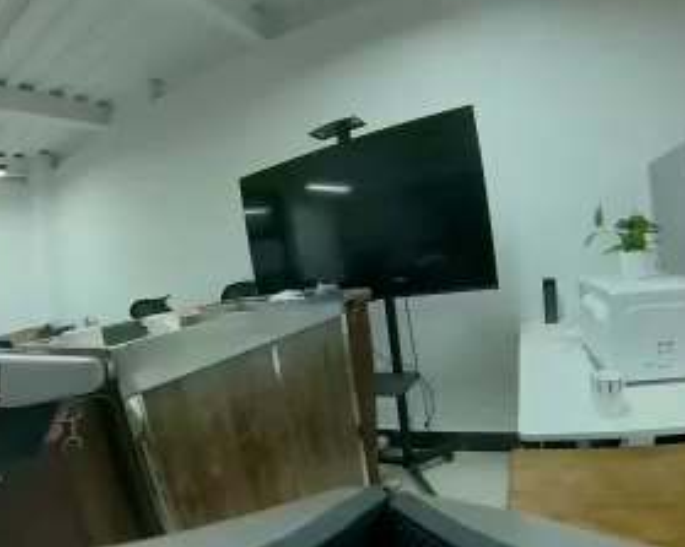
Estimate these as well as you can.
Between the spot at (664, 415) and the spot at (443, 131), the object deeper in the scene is the spot at (443, 131).
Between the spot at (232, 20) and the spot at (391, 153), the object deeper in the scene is the spot at (232, 20).
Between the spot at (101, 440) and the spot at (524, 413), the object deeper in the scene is the spot at (524, 413).
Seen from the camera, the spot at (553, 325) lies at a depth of 1.55 m.
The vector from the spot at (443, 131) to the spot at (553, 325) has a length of 1.02 m.
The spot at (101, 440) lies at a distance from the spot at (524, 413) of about 0.85 m.
